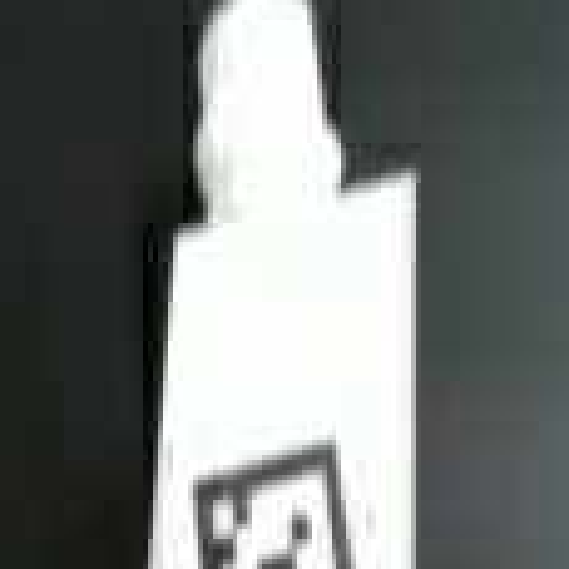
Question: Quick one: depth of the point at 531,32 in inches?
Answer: 6.6

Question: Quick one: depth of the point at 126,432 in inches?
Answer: 5.4

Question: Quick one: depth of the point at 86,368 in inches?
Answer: 5.5

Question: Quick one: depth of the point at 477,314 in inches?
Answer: 5.9

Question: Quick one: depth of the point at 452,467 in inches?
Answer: 5.6

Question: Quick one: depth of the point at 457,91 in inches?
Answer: 6.4

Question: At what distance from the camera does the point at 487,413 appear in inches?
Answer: 5.7

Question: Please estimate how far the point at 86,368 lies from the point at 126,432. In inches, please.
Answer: 0.4

